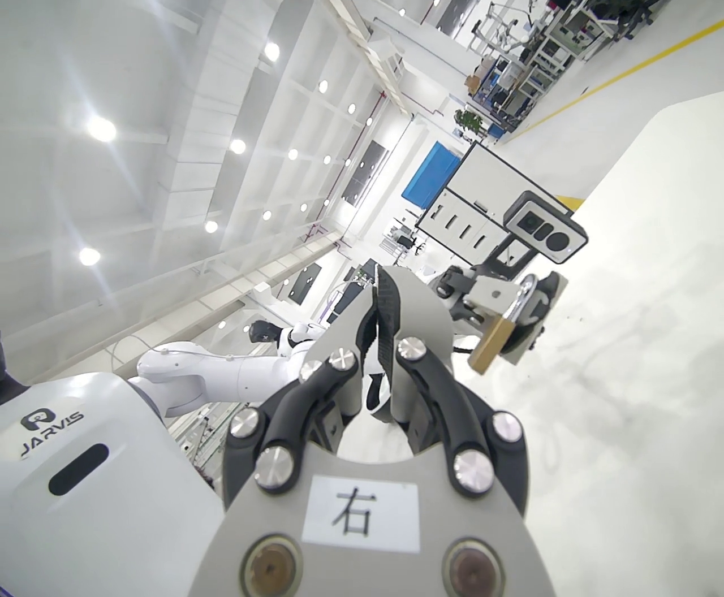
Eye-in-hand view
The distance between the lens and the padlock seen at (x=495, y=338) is 135 mm.
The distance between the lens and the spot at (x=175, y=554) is 293 mm.
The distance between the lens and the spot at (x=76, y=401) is 342 mm.
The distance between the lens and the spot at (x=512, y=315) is 137 mm.
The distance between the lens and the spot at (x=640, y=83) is 1940 mm.
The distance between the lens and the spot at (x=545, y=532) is 213 mm.
